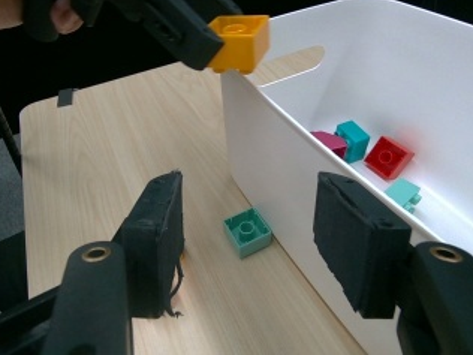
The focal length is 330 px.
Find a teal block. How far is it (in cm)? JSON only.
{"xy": [249, 231], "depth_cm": 29.1}
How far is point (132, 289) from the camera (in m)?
0.073
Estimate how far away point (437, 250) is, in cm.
6.7
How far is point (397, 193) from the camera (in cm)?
27.4
